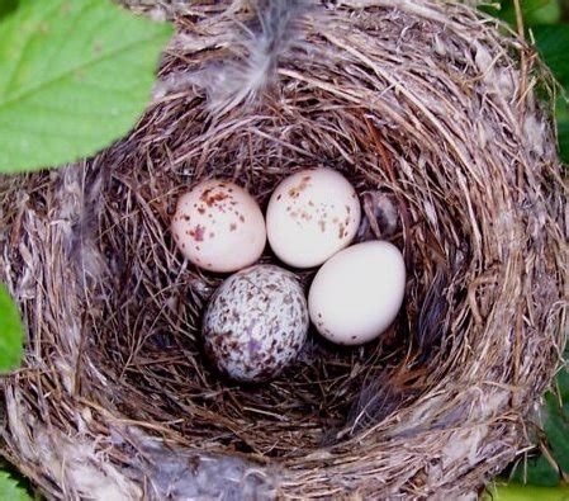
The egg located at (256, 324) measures 1.7 cm across.
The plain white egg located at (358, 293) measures 1.5 cm across.
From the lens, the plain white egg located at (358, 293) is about 22.0 cm away.
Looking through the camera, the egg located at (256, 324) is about 22.1 cm away.
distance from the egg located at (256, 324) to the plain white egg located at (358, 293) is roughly 1.7 cm
